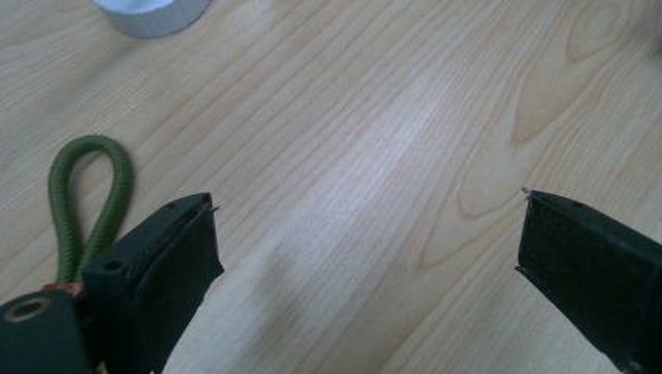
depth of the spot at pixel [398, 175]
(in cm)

Around 14.6 centimeters.

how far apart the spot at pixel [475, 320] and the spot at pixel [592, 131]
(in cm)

It comes to 10.0 centimeters.

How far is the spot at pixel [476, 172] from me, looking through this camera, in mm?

It's roughly 145 millimeters from the lens.

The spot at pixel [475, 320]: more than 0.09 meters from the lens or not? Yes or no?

Yes.

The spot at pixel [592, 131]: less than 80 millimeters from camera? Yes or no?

No.

